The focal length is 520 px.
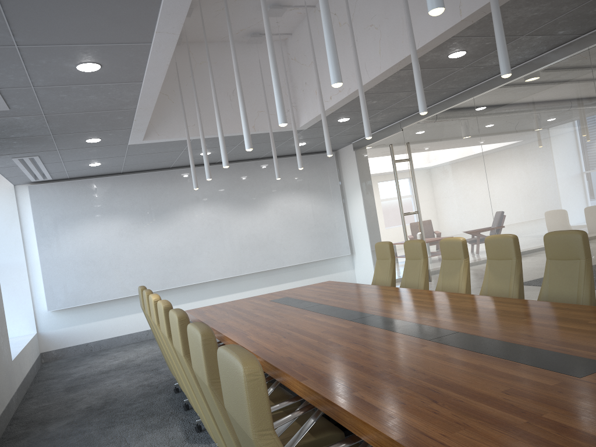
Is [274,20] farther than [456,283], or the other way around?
[274,20]

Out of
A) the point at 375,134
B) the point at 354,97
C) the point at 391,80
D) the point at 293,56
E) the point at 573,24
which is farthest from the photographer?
the point at 375,134

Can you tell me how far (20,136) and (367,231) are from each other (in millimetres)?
7363

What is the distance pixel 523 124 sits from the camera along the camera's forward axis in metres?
7.09

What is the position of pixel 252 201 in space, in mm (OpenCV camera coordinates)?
(-1021, -501, 11538)

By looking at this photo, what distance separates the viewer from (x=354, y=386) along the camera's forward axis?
2866mm

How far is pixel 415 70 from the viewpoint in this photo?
4.54 meters

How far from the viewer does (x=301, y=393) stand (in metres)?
3.12

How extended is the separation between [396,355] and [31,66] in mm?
3732

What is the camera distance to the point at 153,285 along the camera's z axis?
10.7 meters

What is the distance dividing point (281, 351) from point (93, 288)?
24.3 feet

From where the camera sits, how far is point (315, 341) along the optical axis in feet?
13.4

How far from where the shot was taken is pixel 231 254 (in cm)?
1129

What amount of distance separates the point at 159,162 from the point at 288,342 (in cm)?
675

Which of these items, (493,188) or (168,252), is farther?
(168,252)

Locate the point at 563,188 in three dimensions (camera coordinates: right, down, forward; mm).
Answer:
(3415, -454, 6649)

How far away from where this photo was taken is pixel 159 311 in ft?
13.6

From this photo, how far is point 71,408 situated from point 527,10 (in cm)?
690

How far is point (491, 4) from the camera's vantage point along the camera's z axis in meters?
3.62

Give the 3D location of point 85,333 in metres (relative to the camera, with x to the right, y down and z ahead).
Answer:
(-4.26, 2.20, 10.33)

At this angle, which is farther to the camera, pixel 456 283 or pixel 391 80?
pixel 391 80

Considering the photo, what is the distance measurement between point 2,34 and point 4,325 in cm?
478

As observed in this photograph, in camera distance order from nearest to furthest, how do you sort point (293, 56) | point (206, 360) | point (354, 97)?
point (206, 360)
point (354, 97)
point (293, 56)
